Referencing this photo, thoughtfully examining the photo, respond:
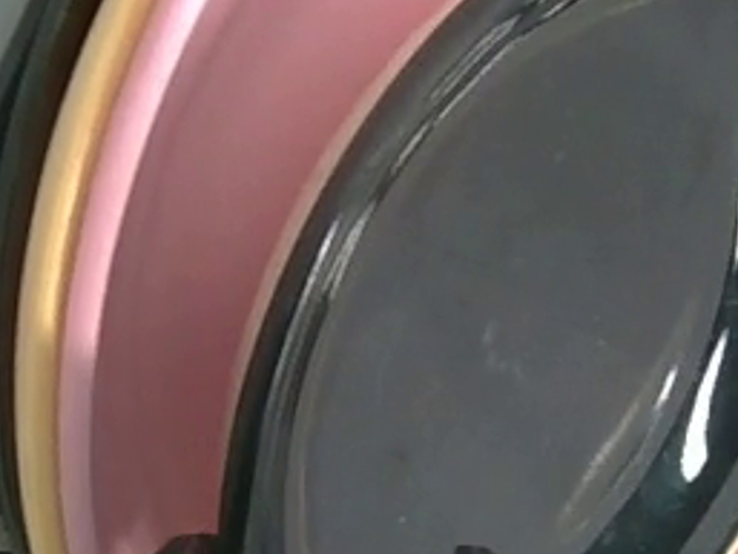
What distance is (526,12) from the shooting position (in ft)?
0.46

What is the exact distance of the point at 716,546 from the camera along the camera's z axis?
0.22 meters

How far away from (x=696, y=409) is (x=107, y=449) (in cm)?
12.0

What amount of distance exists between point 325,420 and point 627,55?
0.07m

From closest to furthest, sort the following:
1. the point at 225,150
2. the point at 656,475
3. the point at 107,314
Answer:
1. the point at 107,314
2. the point at 225,150
3. the point at 656,475

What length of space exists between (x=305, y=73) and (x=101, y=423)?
54 millimetres

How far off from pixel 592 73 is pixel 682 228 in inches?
1.70

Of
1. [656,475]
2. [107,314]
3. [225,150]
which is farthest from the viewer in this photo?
[656,475]

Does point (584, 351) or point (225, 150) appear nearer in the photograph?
point (225, 150)

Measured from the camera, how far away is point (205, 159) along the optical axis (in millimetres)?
142

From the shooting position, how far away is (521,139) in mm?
154

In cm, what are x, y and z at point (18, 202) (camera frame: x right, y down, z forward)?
(-3.9, -0.8, 12.7)

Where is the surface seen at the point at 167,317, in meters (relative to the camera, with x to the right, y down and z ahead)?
(-0.025, 0.005, 0.141)

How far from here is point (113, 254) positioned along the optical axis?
119mm

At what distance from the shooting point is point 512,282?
0.17m

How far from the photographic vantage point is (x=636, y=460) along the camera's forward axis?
20.4 centimetres

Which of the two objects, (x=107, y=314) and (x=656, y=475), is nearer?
(x=107, y=314)

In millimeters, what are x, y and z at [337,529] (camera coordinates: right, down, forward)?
(-4, 35, 155)

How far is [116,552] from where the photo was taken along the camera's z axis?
133 millimetres

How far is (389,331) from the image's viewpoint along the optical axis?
150 millimetres

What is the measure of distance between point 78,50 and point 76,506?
0.05 metres

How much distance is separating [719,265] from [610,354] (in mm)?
28

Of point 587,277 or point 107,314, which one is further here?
point 587,277
